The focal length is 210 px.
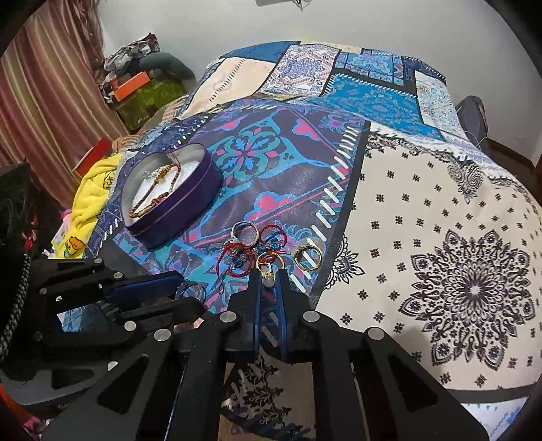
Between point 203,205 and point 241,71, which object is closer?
point 203,205

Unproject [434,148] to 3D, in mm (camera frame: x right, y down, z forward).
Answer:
(174, -77, 150)

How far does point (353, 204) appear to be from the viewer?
0.479ft

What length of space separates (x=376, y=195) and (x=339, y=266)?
2.41 inches

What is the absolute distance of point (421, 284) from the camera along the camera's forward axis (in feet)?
0.343

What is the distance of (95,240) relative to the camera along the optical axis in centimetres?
20.2

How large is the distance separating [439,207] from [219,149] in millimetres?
218

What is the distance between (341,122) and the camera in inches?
7.58

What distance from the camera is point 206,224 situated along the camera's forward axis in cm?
16.7

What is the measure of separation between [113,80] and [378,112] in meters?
1.808

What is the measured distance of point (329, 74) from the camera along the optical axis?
16.30 inches

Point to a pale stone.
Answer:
(269,276)

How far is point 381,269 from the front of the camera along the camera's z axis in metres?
0.125

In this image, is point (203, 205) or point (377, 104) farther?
point (377, 104)

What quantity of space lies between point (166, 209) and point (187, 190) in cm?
2.2

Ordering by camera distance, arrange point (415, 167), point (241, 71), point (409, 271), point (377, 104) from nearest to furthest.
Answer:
point (409, 271) → point (415, 167) → point (377, 104) → point (241, 71)

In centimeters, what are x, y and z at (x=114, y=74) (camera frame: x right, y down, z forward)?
(-123.2, -122.8, 103.6)

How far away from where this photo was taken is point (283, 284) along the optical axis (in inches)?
4.09
